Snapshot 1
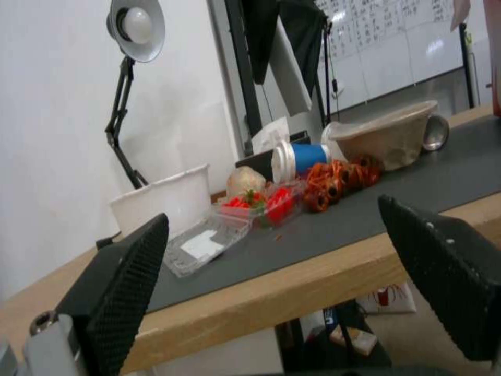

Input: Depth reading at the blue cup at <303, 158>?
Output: Approx. 562 mm
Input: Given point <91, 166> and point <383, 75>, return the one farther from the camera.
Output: Point <383, 75>
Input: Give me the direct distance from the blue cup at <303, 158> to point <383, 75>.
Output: Approx. 2512 mm
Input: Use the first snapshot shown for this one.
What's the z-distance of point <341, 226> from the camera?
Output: Approx. 289 mm
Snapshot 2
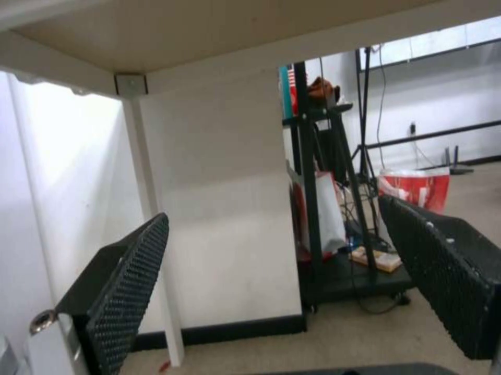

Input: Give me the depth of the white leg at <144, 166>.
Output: Approx. 800 mm
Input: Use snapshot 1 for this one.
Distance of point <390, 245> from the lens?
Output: Approx. 219 mm
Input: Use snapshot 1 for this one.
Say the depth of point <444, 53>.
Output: Approx. 2564 mm
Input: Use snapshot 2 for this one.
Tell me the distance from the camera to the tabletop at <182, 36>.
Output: Approx. 551 mm
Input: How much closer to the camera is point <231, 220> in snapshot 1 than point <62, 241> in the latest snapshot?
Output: 568 mm
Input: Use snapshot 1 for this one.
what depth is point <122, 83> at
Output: Approx. 674 mm
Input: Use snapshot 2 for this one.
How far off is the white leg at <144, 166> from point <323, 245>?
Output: Approx. 738 mm
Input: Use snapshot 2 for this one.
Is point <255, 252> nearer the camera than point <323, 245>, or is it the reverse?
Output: Point <255, 252>
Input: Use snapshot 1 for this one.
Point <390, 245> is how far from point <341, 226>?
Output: Approx. 73 mm
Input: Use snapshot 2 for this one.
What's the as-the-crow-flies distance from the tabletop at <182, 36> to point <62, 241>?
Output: Approx. 809 mm
